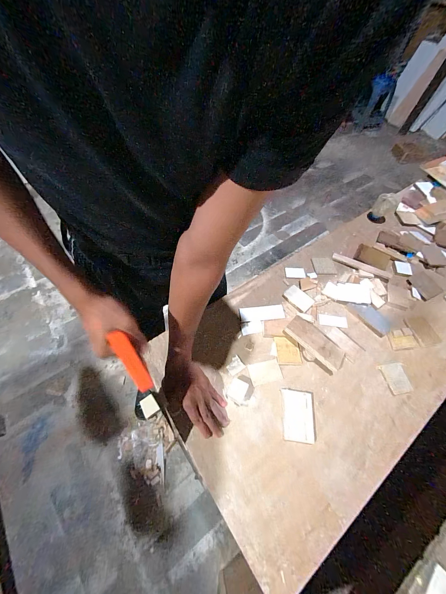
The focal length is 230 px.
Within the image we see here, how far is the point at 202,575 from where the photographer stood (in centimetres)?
91.4

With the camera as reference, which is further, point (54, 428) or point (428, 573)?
point (54, 428)

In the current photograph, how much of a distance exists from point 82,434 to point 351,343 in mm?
1252

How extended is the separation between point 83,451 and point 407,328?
138.1 cm

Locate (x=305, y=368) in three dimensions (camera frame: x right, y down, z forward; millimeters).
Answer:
(205, 174, 589)

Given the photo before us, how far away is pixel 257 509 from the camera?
1.475 ft

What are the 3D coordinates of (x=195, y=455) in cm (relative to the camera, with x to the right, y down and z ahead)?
(-5.4, 32.0, 48.9)

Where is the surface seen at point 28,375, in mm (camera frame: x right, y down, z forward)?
(-1002, 402, 1231)

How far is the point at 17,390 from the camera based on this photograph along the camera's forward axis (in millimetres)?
1186

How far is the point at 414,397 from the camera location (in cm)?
56.6

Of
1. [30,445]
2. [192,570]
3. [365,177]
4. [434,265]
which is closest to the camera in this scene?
[434,265]

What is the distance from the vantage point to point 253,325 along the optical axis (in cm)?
63.3

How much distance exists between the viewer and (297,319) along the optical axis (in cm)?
61.5

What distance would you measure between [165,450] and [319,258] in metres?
1.07

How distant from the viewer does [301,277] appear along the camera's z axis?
2.357 ft

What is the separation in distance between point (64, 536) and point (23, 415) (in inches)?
20.70

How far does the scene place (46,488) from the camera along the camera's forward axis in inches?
40.03

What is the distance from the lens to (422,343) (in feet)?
2.04

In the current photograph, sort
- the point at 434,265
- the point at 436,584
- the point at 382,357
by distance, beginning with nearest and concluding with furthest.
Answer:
the point at 436,584 → the point at 382,357 → the point at 434,265

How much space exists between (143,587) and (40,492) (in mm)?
538

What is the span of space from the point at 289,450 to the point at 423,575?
256 millimetres

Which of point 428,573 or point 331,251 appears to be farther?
point 331,251

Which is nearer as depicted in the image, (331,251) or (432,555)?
(432,555)
